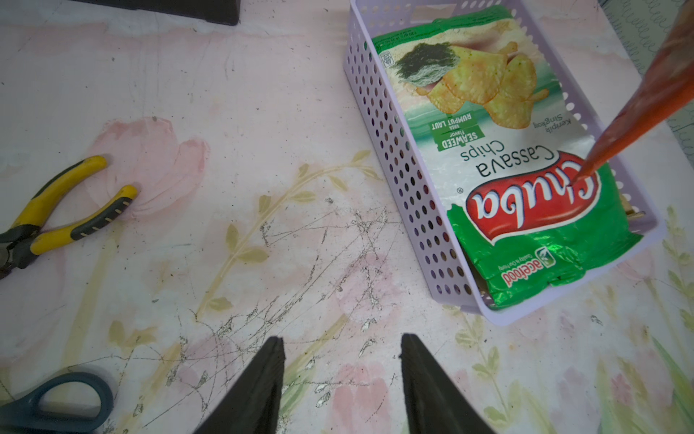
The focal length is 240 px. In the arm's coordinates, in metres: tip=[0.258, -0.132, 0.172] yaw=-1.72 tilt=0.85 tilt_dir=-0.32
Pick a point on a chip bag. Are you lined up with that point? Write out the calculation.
Chip bag: pixel (504, 147)
Where the gripper would land if it went straight down: (313, 325)
Offset right in the image ≈ 0.176 m
Offset up in the image ≈ 0.153 m
Image right, in the arm's axes = (cos(yaw), sin(yaw)) = (cos(-1.72), sin(-1.72)) = (-0.149, -0.989)
Image up, in the arm's axes = (-sin(yaw), cos(yaw)) = (0.989, -0.149)
Move = offset right * image right + offset up * image up = 0.176 * (-0.149, -0.989) + 0.153 * (0.989, -0.149) = (0.125, -0.197) m
Goal = tip + move = (0.258, -0.132) + (0.125, -0.197) = (0.383, -0.329) m
Distance to move = sqrt(0.125^2 + (-0.197)^2) = 0.233 m
Lined up (within 0.02 m)? 0.233 >= 0.02, so no
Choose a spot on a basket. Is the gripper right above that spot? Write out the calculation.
Basket: pixel (377, 17)
Where the gripper would land if it went straight down: (313, 325)
Offset right in the image ≈ 0.061 m
Offset up in the image ≈ 0.327 m
Image right, in the arm's axes = (cos(yaw), sin(yaw)) = (cos(-1.72), sin(-1.72)) = (-0.149, -0.989)
Image up, in the arm's axes = (-sin(yaw), cos(yaw)) = (0.989, -0.149)
Move = offset right * image right + offset up * image up = 0.061 * (-0.149, -0.989) + 0.327 * (0.989, -0.149) = (0.314, -0.109) m
Goal = tip + move = (0.258, -0.132) + (0.314, -0.109) = (0.572, -0.241) m
Distance to move = sqrt(0.314^2 + (-0.109)^2) = 0.332 m
Lined up (within 0.02 m)? 0.332 >= 0.02, so no
